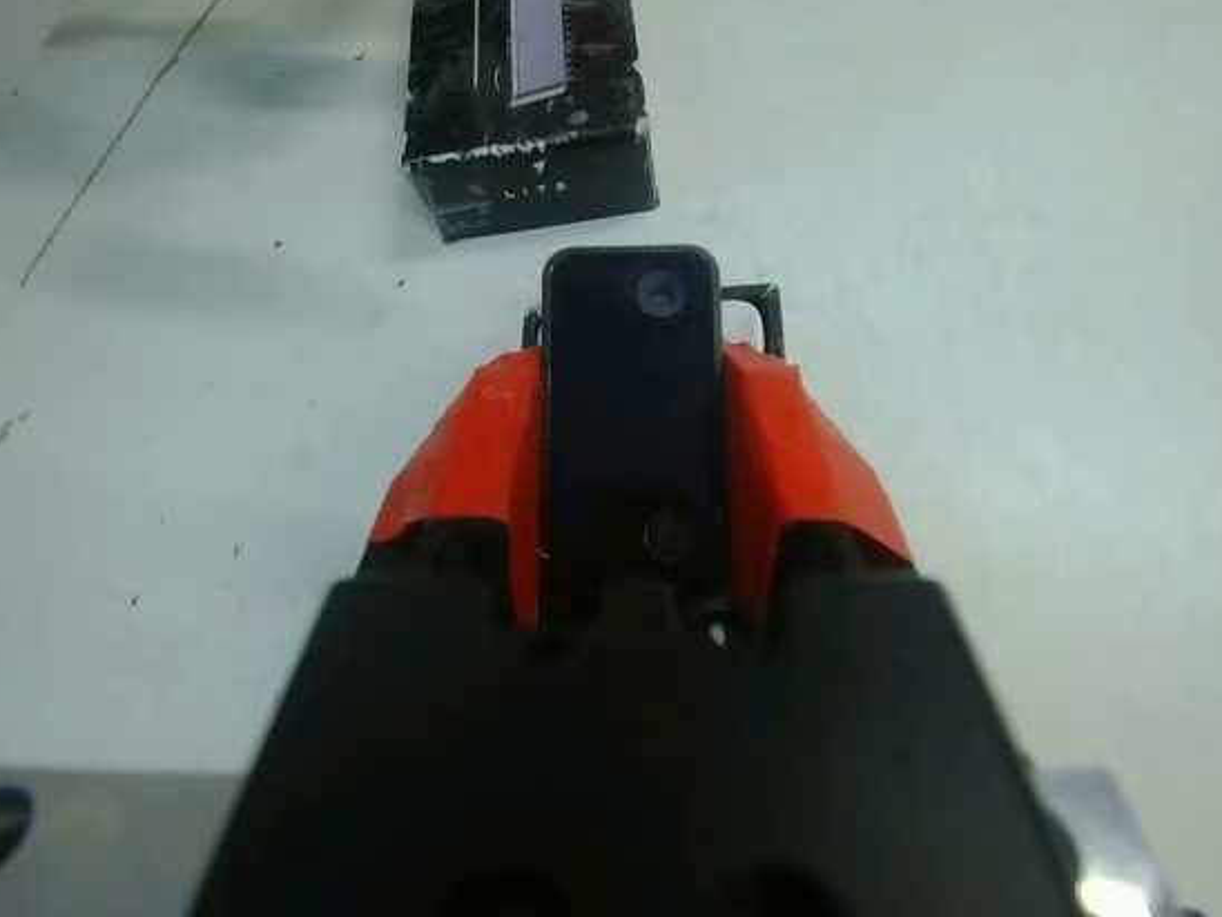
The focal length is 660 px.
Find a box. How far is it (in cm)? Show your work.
Position in the image: (525, 123)
Edges: (411, 57), (632, 25)
Size in pixels = √((632 − 411)² + (57 − 25)²) = 223 px
Physical size ≈ 5.5 cm
Distance from the camera = focal length × physical size / size in pixels = 660 × 5.5 / 223 = 16.3 cm
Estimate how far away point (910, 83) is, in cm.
17.8
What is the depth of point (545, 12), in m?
0.165
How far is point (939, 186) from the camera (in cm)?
16.3
